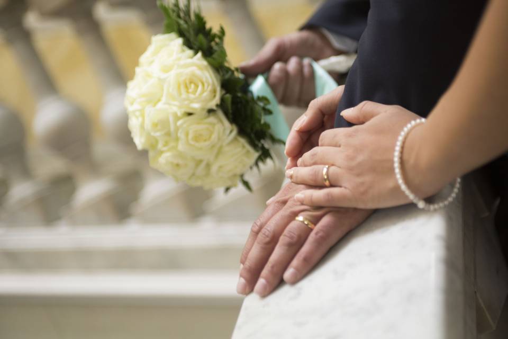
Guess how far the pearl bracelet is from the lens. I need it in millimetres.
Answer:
596
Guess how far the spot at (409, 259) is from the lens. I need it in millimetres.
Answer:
571
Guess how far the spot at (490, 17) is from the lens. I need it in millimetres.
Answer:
523
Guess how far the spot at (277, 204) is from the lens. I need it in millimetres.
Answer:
689
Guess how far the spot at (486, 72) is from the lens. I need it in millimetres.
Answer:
534
